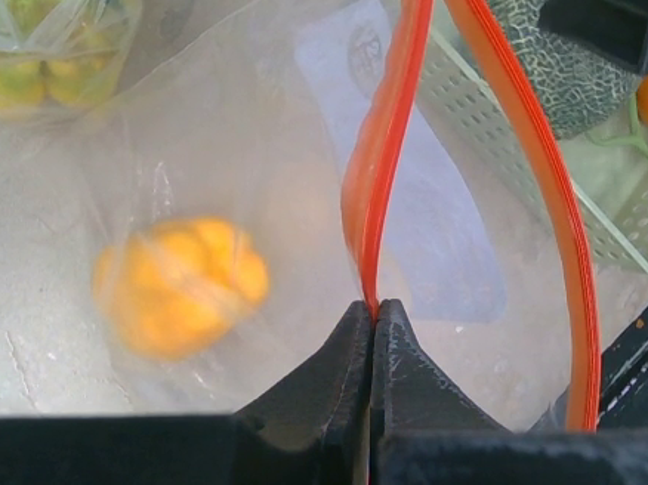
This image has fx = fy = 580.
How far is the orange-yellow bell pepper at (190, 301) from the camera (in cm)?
29.4
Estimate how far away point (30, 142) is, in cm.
32.2
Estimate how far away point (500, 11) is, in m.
0.35
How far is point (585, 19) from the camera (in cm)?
26.7
